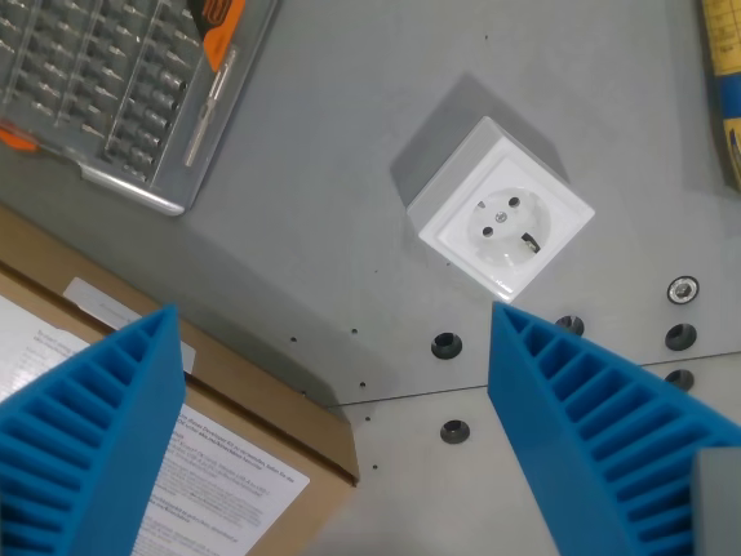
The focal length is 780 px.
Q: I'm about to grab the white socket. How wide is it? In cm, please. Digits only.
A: 7.3
